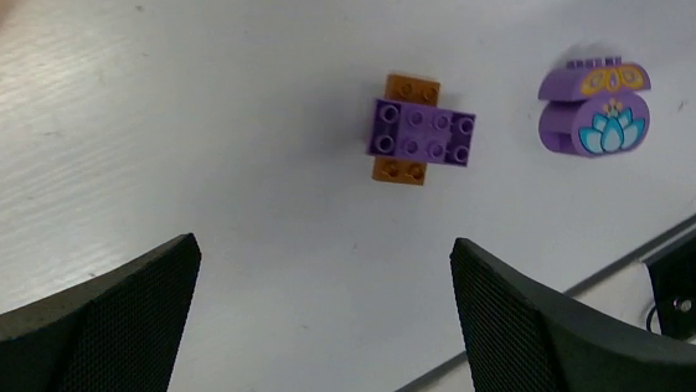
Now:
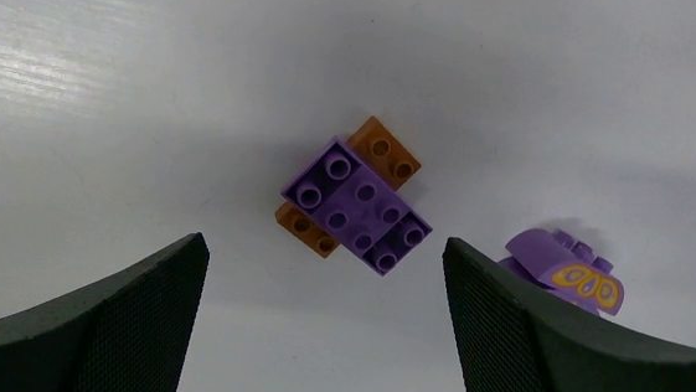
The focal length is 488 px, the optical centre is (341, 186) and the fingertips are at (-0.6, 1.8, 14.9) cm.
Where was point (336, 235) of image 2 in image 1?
[418, 157]
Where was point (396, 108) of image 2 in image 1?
[401, 57]
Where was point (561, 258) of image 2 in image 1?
[580, 76]
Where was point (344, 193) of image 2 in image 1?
[404, 127]
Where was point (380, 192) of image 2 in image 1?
[425, 112]
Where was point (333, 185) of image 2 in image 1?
[394, 127]
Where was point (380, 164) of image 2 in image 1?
[413, 98]
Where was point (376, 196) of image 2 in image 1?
[425, 116]
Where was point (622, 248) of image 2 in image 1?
[623, 43]
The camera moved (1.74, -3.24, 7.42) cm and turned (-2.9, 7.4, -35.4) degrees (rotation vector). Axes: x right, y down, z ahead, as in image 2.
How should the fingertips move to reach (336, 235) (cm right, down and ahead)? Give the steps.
Match in image 1: (418, 157)
Lens distortion: small
With the camera's turn undone = (418, 157) rotated by (2.9, -7.4, 35.4) degrees = (368, 165)
Parallax in y = 165 − 235 = -70 px
Pixels from centre = 165 − 186 = -21 px
Depth = (focal length × move down − pixels from centre × move ahead) / parallax = (488 × (-3.24) − (-21) × 7.42) / (-70) = (-1581.12 − (-155.82)) / (-70) = -1425.3 / (-70) = 20.4 cm
Right of the camera = (x − centre x) × depth / focal length = (336 − 341) × 20.4 / 488 = -0.2 cm
Down from the camera = (y − centre y) × depth / focal length = (235 − 186) × 20.4 / 488 = 2.0 cm
Offset = (right, down, depth) − fingertips = (-0.2, 2.0, 20.4) − (-0.6, 1.8, 14.9) = (0.4, 0.2, 5.5) cm
If I closed now, would that point be between the fingertips? no
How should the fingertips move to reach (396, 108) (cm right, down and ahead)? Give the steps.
Match in image 1: (401, 57)
Lens distortion: small
With the camera's turn undone = (401, 57) rotated by (2.9, -7.4, 35.4) degrees = (412, 74)
Parallax in y = 74 − 108 = -34 px
Pixels from centre = 74 − 186 = -112 px
Depth = (focal length × move down − pixels from centre × move ahead) / parallax = (488 × (-3.24) − (-112) × 7.42) / (-34) = (-1581.12 − (-831.04)) / (-34) = -750.08 / (-34) = 22.1 cm
Right of the camera = (x − centre x) × depth / focal length = (396 − 341) × 22.1 / 488 = 2.5 cm
Down from the camera = (y − centre y) × depth / focal length = (108 − 186) × 22.1 / 488 = -3.5 cm
Offset = (right, down, depth) − fingertips = (2.5, -3.5, 22.1) − (-0.6, 1.8, 14.9) = (3.1, -5.3, 7.2) cm
If I closed now, would that point be between the fingertips? no
